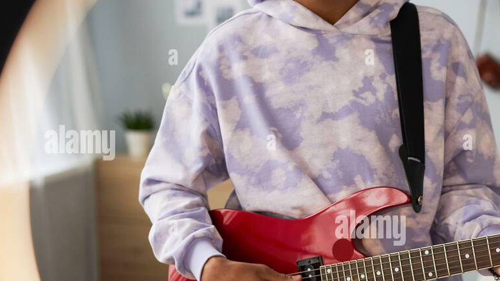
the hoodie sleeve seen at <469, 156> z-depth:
2.02 meters
